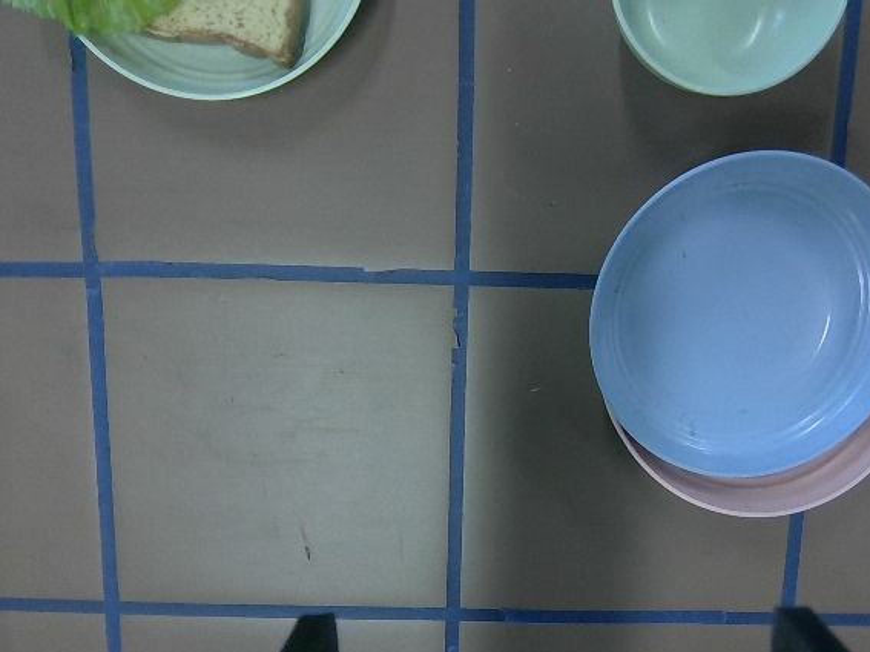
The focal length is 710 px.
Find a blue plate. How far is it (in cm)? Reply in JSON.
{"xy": [755, 310], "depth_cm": 47.5}
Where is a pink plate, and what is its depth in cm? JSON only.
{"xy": [789, 491], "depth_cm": 48.0}
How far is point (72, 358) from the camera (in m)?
0.482
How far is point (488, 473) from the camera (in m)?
0.501
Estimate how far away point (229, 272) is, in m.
0.474
